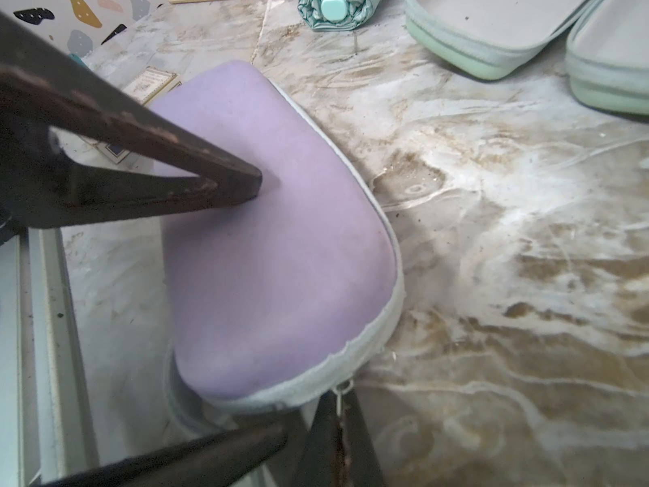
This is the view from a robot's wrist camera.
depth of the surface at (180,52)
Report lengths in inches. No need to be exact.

12 in

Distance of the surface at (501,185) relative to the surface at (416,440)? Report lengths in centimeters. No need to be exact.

11 cm

